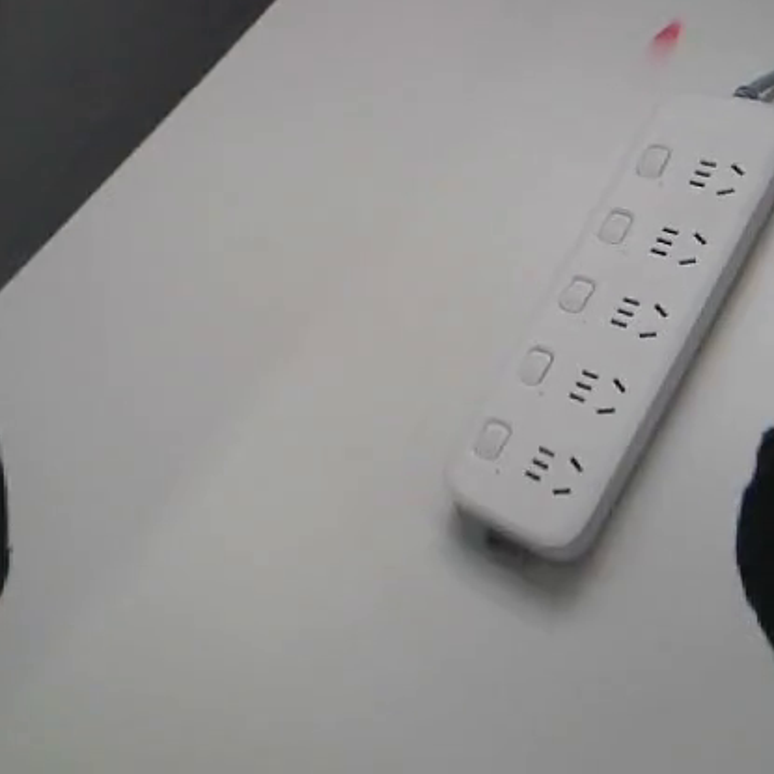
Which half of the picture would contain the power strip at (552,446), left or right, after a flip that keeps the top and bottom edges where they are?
left
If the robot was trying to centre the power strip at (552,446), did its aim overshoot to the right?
no
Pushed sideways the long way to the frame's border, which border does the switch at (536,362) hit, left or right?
left
